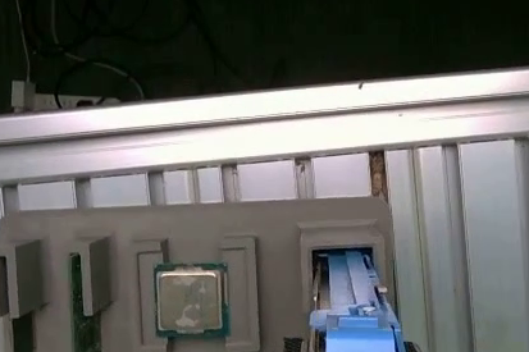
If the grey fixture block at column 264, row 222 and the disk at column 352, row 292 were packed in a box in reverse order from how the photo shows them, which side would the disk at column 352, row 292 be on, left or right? left
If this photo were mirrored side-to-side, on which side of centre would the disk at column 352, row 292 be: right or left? left
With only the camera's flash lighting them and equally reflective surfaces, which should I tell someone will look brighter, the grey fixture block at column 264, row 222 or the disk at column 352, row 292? the disk
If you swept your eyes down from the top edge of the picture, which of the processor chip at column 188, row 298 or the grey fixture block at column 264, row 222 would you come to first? the grey fixture block
